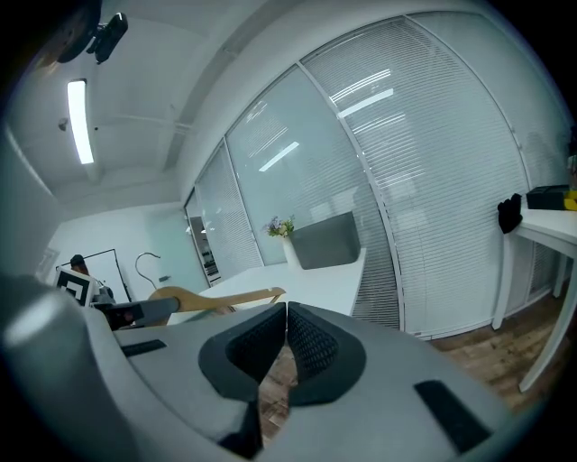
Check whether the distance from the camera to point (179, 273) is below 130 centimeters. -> no
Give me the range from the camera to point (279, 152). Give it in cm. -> 100.9 centimeters
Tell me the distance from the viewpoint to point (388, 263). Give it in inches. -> 28.6 inches
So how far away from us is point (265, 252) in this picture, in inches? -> 50.5 inches
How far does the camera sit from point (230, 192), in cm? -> 143.9 centimeters
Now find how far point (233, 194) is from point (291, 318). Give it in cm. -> 152.7 centimeters
